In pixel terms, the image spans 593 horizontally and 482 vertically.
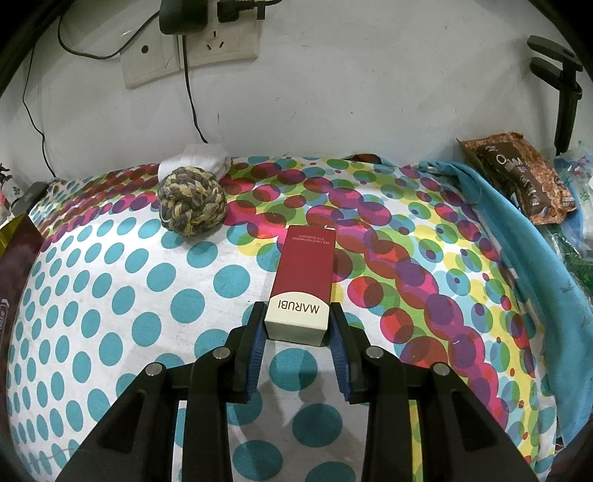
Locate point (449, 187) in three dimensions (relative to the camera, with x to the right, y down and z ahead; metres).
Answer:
(0.180, -0.075, 0.216)

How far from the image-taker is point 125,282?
5.36 inches

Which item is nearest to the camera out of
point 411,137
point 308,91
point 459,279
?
point 459,279

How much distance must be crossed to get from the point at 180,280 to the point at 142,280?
0.111ft

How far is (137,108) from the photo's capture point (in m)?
0.189

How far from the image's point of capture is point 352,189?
0.660 feet

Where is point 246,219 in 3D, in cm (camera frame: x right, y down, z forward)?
(-3.9, -2.5, 17.5)

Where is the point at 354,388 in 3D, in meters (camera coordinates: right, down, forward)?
(0.019, 0.044, 0.063)

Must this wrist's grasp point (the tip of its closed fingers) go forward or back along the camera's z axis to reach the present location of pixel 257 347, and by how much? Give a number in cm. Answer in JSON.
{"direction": "back", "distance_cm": 4.1}

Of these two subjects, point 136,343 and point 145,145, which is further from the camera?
point 145,145

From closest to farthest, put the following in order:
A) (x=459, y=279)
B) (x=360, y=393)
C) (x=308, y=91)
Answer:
(x=360, y=393)
(x=459, y=279)
(x=308, y=91)

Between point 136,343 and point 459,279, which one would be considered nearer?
point 136,343

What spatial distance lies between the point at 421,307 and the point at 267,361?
99 mm

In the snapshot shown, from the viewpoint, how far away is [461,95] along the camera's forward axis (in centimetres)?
15.6

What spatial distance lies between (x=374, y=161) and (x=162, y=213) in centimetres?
22.1

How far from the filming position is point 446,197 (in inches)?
7.99

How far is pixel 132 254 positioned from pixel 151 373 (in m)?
0.132

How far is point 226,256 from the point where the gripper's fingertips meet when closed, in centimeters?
6.3

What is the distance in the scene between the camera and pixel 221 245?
0.159 meters

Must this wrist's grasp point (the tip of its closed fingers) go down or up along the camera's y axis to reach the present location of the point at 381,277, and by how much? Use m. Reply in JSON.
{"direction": "up", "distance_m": 0.019}

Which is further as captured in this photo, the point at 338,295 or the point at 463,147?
the point at 463,147

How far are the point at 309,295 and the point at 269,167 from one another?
6.46 inches

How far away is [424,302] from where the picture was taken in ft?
0.423

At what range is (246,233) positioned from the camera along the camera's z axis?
0.166 meters

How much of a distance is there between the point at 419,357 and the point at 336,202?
0.446 feet

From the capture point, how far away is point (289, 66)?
6.58 inches

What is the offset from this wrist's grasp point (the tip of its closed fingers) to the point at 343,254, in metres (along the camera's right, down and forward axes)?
(0.031, -0.035, 0.025)
